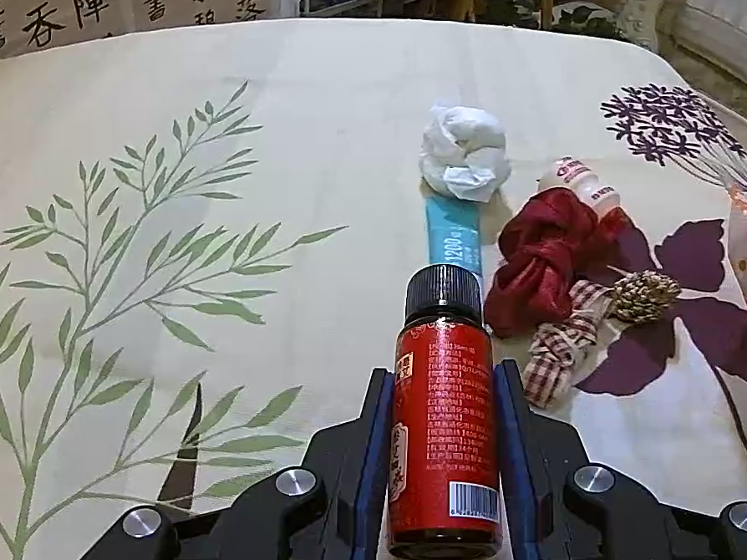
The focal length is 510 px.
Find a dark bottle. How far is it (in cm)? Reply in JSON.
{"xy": [443, 445], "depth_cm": 9.6}
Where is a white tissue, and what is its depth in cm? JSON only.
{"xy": [461, 161], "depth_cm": 21.7}
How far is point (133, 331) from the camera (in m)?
0.165
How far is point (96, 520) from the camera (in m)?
0.116
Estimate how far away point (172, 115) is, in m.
0.264
